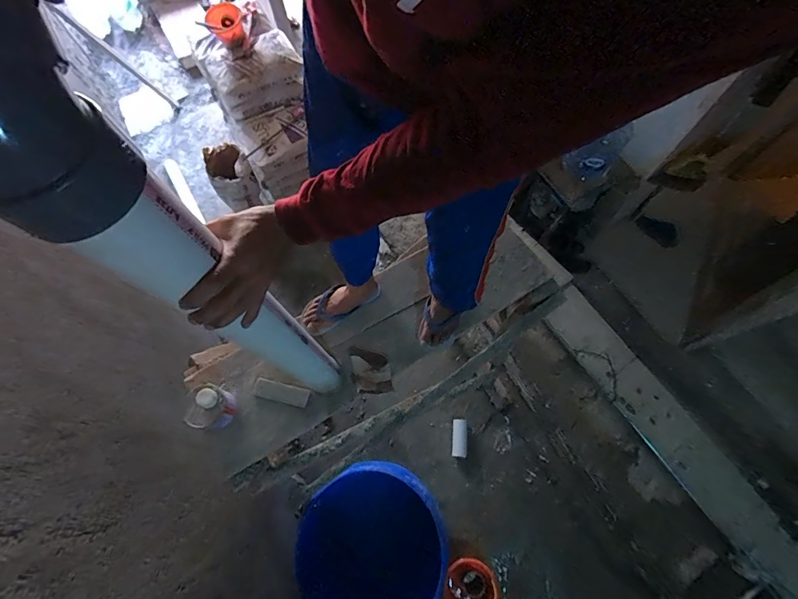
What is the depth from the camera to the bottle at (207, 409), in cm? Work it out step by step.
Edge pixels: (185, 413), (236, 413)
Real size parallel to the image plane ≈ 12.9 cm
Apparent size = 236 − 185 = 51 px
Focal length ≈ 390 px
Distance = focal length × real size / apparent size = 390 × 12.9 / 51 = 98.6 cm
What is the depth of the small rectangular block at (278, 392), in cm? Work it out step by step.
Edge pixels: (253, 385), (309, 400)
Real size parallel to the image plane ≈ 15.4 cm
Apparent size = √((309 − 253)² + (400 − 385)²) = 58 px
Distance = focal length × real size / apparent size = 390 × 15.4 / 58 = 103.6 cm
